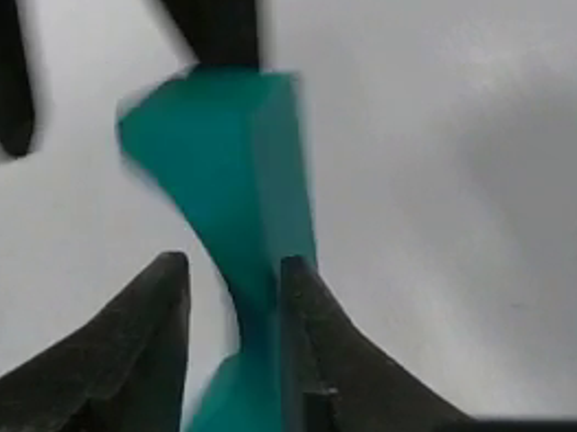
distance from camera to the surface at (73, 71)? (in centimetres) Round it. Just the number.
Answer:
51
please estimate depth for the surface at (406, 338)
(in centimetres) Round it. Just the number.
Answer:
37
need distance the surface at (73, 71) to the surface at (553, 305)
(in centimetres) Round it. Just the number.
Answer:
31
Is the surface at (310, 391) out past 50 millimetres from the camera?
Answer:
Yes
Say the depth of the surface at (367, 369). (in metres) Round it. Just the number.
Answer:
0.09
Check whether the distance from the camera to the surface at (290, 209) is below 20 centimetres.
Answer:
Yes
